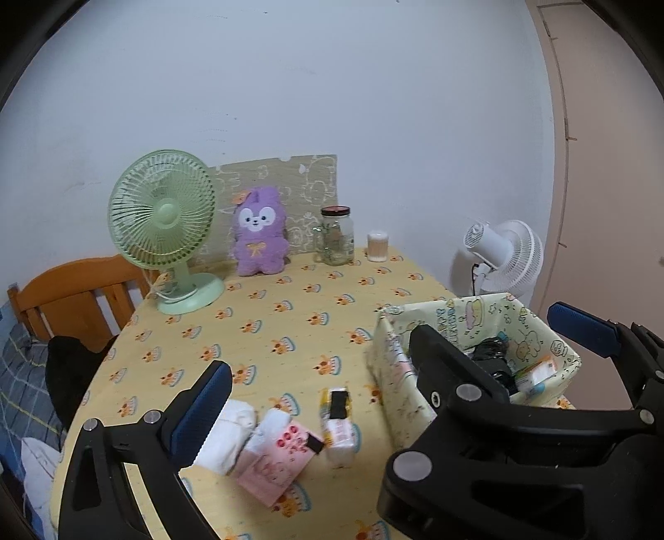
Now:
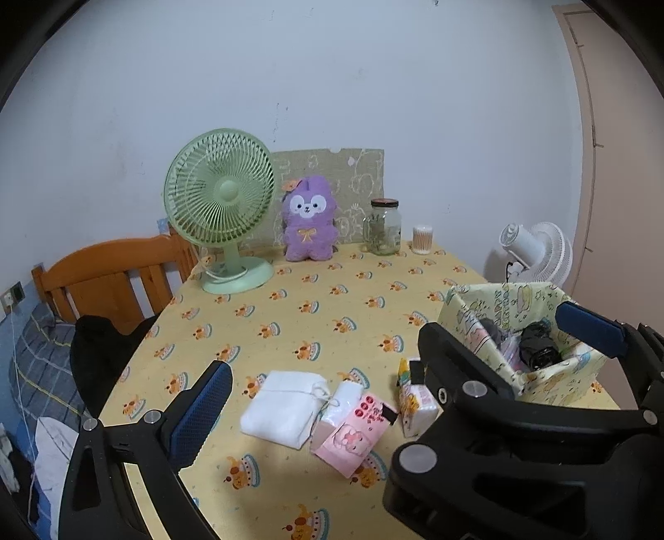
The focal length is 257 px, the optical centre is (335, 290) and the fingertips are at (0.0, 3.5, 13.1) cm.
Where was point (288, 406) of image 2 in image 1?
[215, 433]
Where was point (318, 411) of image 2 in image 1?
[244, 439]
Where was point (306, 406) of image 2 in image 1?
[230, 434]
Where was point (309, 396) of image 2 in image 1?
[234, 425]
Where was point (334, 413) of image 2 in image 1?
[257, 442]
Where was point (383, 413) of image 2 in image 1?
[308, 443]
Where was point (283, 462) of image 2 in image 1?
[213, 486]
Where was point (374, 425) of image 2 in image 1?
[296, 455]
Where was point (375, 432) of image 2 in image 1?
[298, 463]
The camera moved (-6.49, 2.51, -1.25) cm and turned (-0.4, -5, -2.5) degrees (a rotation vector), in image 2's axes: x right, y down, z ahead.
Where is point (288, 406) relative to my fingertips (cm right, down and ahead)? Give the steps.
Match in image 1: (215, 433)
Lens distortion: too large to triangulate
Estimated depth ≈ 23.5 cm
Right of the camera ≈ -4.7 cm
Down from the camera ≈ 11.5 cm
From the fingertips = (right, down, depth) - fingertips = (-4.7, 11.5, 23.5) - (0.0, 3.5, 13.1) = (-4.7, 8.0, 10.4) cm
Is that point where the fingertips would close? no
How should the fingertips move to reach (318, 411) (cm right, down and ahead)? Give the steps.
Match in image 1: (244, 439)
Lens distortion: too large to triangulate
Estimated depth ≈ 24.2 cm
Right of the camera ≈ -1.7 cm
Down from the camera ≈ 12.3 cm
From the fingertips = (right, down, depth) - fingertips = (-1.7, 12.3, 24.2) - (0.0, 3.5, 13.1) = (-1.7, 8.8, 11.1) cm
Is that point where the fingertips would close? no
